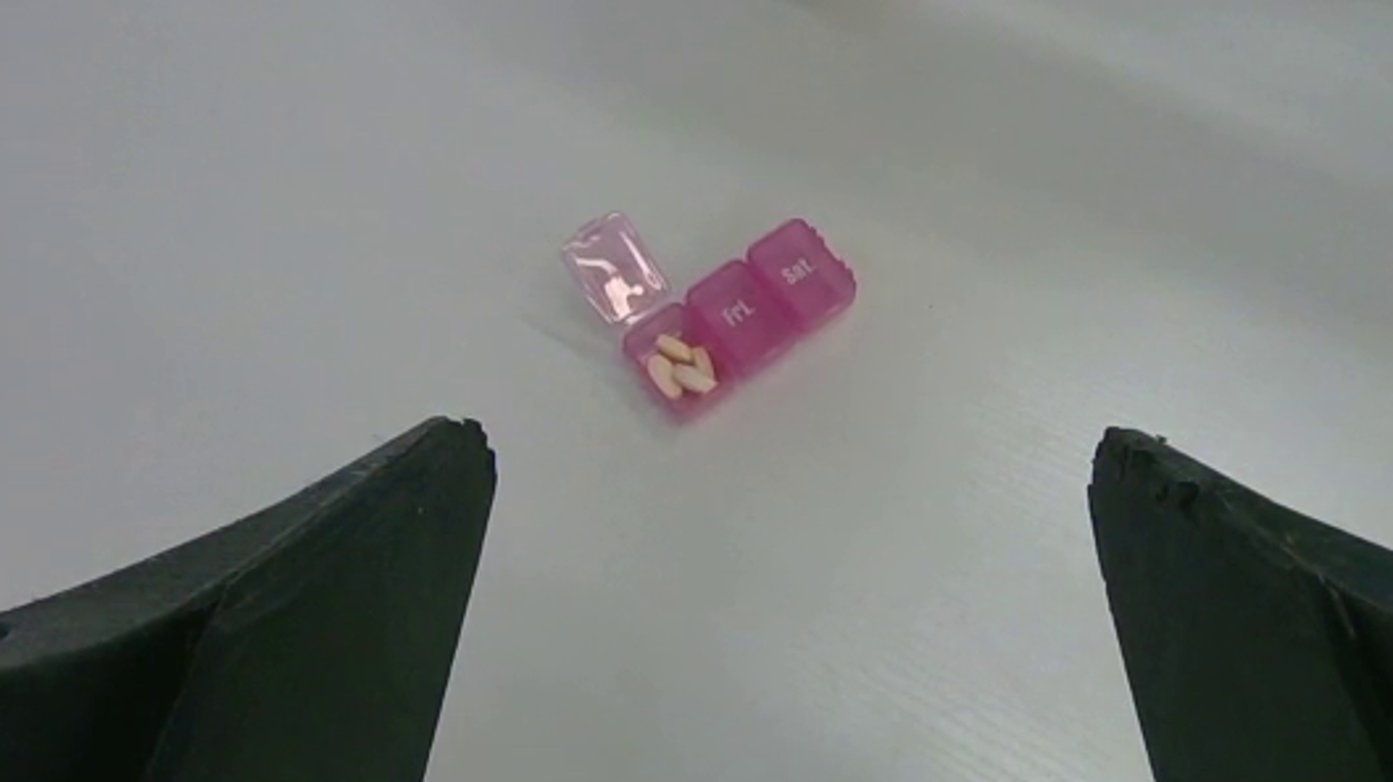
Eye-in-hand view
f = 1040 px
Q1. narrower than 49 millimetres, the lid at x=606, y=256? (yes/no)
A1. Yes.

Q2. distance from camera to the pill box at x=764, y=301?
A2. It's roughly 385 millimetres from the lens.

